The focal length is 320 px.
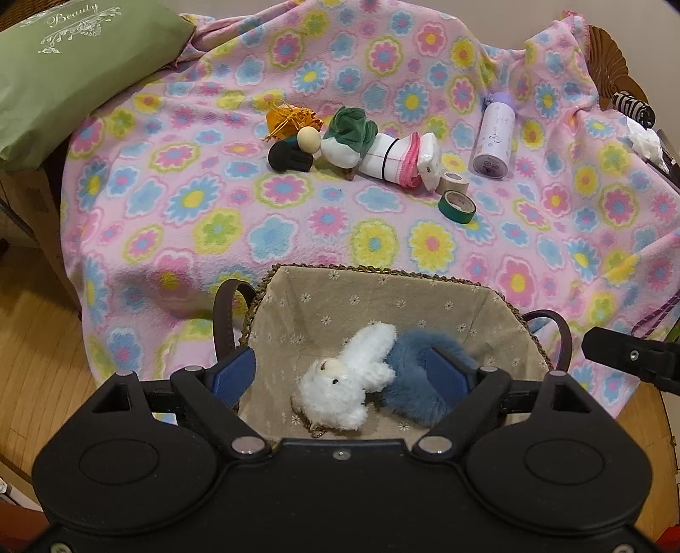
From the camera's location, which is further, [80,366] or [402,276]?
[80,366]

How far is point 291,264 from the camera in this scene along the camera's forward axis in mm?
295

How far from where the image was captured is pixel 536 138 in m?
0.491

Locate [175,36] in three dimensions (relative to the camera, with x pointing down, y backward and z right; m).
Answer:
(-0.448, -0.395, -0.312)

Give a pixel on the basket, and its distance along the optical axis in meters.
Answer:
(382, 297), 0.299 meters

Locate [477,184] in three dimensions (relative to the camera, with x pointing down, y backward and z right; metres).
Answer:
(-0.149, -0.458, 0.213)

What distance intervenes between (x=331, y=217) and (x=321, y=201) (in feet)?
0.124

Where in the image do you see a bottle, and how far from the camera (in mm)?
(495,136), 452 mm

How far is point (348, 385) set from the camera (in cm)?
23.3

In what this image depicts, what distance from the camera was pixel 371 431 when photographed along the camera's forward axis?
245mm

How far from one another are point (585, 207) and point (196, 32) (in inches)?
30.91

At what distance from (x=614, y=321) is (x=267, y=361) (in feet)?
1.332

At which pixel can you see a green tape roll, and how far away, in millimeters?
(457, 206), 396 millimeters

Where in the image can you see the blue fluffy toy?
[420, 378]

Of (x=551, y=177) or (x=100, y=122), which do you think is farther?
(x=551, y=177)

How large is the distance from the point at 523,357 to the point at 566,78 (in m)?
0.553

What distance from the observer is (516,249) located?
0.349 metres

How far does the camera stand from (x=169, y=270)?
27.1cm

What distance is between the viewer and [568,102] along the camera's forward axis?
42.5cm

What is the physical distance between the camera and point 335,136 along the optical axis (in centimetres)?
36.8

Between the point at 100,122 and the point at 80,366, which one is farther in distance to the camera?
the point at 80,366

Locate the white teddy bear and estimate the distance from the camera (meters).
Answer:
(344, 391), 0.230 meters
